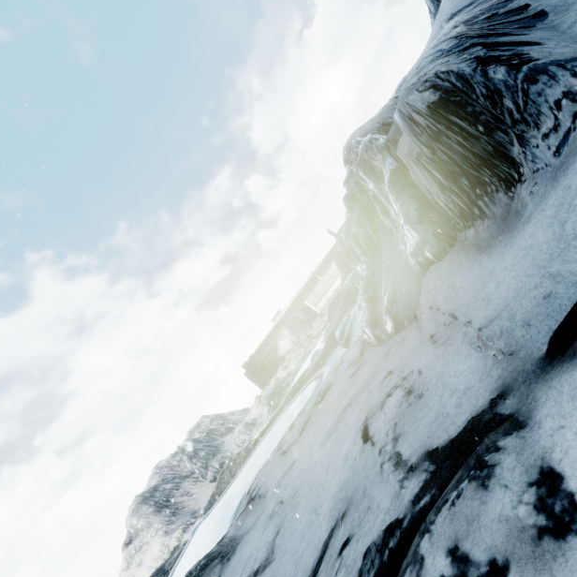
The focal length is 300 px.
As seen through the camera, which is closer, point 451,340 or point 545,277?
point 545,277

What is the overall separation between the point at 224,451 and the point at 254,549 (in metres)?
25.6

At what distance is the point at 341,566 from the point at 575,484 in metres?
2.83

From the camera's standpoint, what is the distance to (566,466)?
1.96m

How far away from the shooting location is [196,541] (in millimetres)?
18227

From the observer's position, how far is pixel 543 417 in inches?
92.7

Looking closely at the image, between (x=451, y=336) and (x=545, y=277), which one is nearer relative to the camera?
(x=545, y=277)

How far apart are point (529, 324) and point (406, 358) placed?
11.0 ft

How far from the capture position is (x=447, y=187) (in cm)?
564

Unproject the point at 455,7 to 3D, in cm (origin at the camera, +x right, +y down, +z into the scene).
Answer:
(367, -614, 650)

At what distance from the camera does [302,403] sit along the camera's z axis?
671 inches

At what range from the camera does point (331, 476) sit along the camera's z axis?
237 inches

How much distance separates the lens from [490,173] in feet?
15.8

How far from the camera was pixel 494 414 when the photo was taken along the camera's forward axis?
2.95 metres

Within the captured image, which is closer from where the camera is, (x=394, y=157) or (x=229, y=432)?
(x=394, y=157)

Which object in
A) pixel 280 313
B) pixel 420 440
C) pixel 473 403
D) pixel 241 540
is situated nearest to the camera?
pixel 473 403

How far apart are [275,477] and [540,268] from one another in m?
9.85

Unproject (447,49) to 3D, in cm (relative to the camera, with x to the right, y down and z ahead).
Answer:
(257, -385, 479)

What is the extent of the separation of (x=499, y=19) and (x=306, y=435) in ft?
35.9

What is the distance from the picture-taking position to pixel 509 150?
4.42m

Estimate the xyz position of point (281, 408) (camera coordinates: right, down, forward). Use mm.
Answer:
(-430, 8121, 20245)

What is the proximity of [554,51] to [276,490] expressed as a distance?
35.4 feet

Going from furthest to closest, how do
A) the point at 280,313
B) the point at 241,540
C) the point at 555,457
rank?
the point at 280,313 → the point at 241,540 → the point at 555,457
